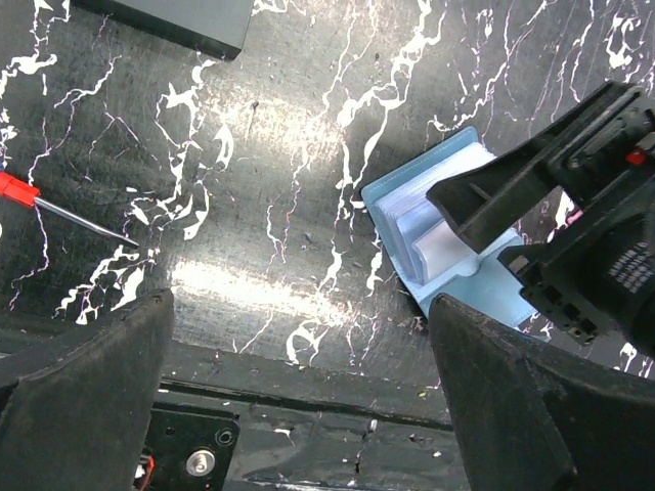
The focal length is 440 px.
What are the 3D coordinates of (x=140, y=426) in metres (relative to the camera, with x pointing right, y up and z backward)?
(-0.052, -0.050, -0.119)

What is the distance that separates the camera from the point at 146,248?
0.916 feet

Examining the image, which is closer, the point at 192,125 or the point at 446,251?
the point at 192,125

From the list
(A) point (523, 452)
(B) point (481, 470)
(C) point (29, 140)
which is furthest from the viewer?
(C) point (29, 140)

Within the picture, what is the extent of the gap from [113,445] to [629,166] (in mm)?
243

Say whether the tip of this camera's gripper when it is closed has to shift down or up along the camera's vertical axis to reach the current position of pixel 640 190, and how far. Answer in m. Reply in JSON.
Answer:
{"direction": "up", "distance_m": 0.044}

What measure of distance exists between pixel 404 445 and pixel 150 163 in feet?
1.01

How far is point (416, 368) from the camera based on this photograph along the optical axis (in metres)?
0.37

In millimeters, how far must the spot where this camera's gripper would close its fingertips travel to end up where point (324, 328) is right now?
191

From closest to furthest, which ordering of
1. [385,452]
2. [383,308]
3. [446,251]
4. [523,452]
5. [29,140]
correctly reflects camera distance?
[523,452] → [29,140] → [446,251] → [383,308] → [385,452]

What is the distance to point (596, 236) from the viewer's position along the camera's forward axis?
0.713ft

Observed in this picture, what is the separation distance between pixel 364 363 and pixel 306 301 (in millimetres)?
75

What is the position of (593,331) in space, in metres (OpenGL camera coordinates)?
(0.150, -0.049, -0.255)

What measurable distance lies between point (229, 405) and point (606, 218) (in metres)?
0.27

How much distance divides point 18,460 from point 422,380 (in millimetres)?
343

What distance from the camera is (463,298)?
0.35 metres

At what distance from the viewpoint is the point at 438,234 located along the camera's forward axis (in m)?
0.32

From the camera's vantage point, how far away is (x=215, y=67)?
0.28 meters

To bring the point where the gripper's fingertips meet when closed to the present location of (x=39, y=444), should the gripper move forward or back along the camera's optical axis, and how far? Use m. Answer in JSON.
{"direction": "back", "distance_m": 0.076}

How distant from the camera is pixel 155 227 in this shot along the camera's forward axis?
27.9 centimetres

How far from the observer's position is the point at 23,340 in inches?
10.39

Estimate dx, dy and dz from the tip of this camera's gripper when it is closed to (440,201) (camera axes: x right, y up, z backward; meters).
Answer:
(0.080, 0.047, -0.132)

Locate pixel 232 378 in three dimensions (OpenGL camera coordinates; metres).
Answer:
(-0.069, -0.098, -0.319)

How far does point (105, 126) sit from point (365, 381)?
26.4 cm

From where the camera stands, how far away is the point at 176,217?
282 mm

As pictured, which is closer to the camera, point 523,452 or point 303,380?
point 523,452
